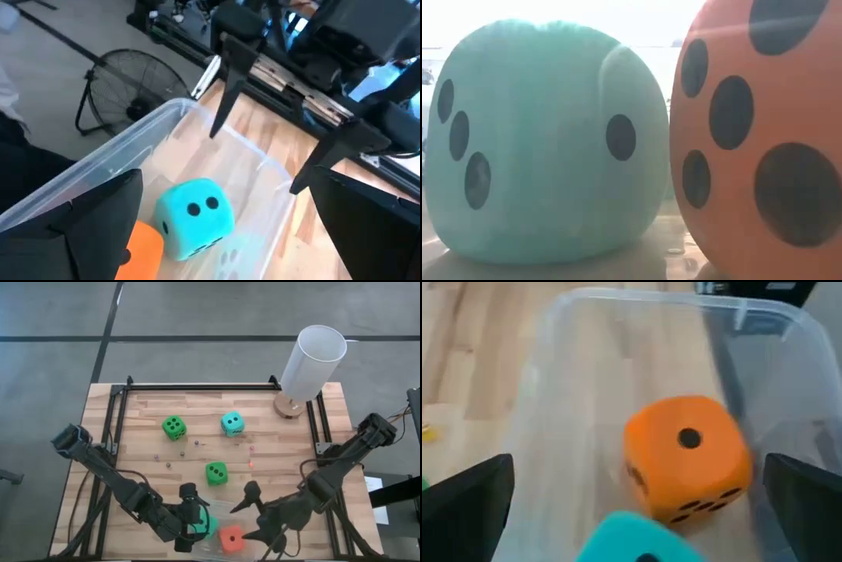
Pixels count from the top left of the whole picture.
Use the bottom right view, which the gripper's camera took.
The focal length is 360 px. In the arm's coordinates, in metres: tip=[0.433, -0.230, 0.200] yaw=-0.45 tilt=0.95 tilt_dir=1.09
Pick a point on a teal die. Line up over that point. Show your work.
Teal die: pixel (633, 561)
Spot straight below the gripper: (619, 555)
Gap right in the picture ≈ 0.008 m
Gap up in the picture ≈ -0.004 m
Picture right, in the arm's axes = (cos(yaw), sin(yaw)) = (cos(-0.45), sin(-0.45)) = (0.900, -0.435)
Picture up, in the arm's axes = (-sin(yaw), cos(yaw)) = (0.435, 0.900)
Move = gap right * picture right + gap up * picture up = 0.008 * (0.900, -0.435) + (-0.004) * (0.435, 0.900) = (0.005, -0.007) m
New position = tip + move = (0.433, -0.230) + (0.005, -0.007) = (0.438, -0.237) m
Length of the move = sqrt(0.005^2 + (-0.007)^2) = 0.009 m
Lined up to begin with (within 0.02 m)? 0.009 < 0.02, so yes
